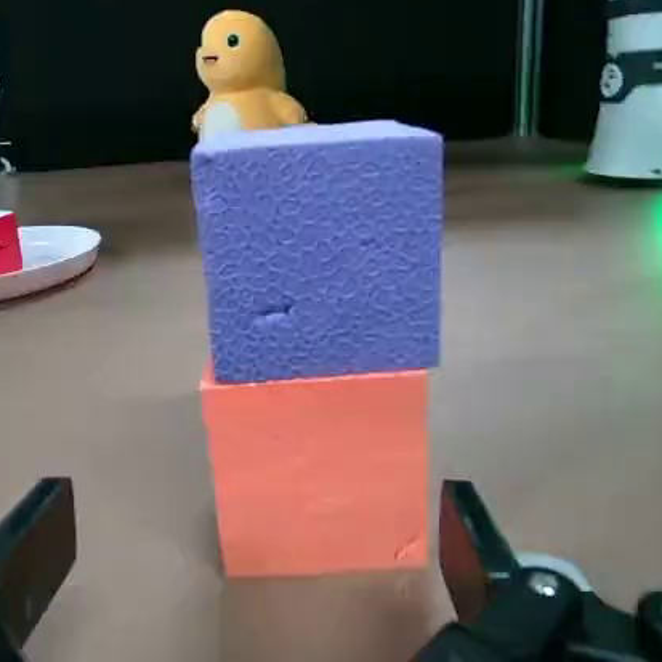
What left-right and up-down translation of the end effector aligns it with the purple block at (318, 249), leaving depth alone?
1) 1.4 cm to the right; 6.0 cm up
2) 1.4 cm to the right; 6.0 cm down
1)
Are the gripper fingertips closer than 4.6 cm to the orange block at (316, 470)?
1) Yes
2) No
1)
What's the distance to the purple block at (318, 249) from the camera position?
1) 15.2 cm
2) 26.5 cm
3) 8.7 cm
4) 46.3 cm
1)
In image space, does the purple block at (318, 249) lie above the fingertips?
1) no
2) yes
2)
